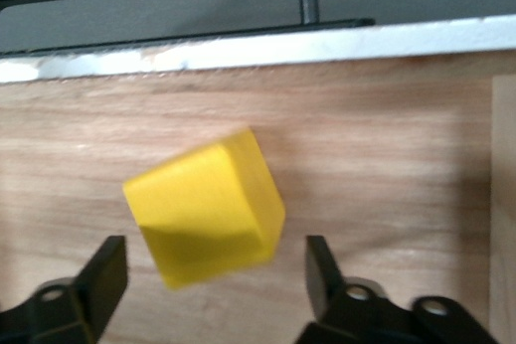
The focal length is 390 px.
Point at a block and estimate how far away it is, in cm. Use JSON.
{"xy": [207, 208], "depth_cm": 14.0}
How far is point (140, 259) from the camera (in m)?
0.217
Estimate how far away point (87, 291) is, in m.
0.118
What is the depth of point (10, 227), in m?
0.232
